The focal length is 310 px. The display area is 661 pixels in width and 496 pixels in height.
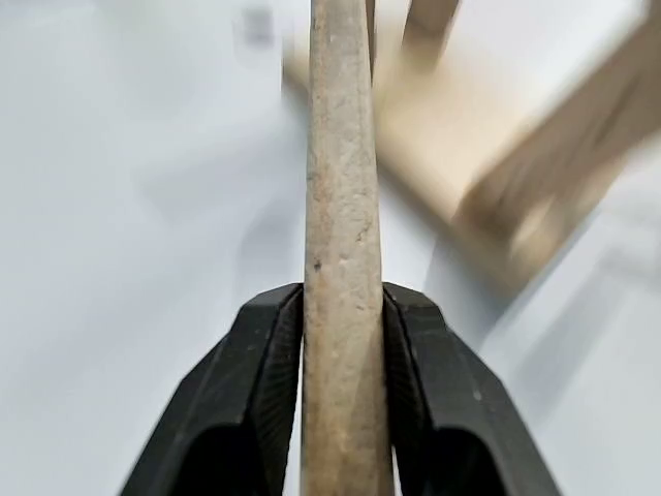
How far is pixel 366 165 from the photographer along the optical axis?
0.101 meters

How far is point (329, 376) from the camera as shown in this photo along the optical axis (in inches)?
3.00

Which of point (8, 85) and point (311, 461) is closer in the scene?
point (311, 461)

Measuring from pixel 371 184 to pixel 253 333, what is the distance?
60 mm

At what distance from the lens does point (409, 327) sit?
69 mm

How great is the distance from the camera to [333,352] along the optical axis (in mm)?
78

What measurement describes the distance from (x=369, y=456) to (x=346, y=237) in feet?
0.182

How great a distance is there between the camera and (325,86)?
0.113 meters

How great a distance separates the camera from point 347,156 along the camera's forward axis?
102mm

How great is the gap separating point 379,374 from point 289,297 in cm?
3.0

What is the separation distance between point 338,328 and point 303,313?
12 millimetres

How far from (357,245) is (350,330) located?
0.025m

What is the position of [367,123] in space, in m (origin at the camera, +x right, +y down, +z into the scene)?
(0.010, -0.051, 0.108)

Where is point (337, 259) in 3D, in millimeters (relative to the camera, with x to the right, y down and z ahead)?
(0, -3, 88)

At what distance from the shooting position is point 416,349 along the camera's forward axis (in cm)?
6.2

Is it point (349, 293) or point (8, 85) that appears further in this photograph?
point (8, 85)

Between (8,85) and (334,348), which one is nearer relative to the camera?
(334,348)

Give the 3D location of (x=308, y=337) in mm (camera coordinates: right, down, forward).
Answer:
(-7, 18, 81)

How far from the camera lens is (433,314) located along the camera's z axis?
7.3cm

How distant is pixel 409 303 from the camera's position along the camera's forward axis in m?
0.078

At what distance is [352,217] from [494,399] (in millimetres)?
58
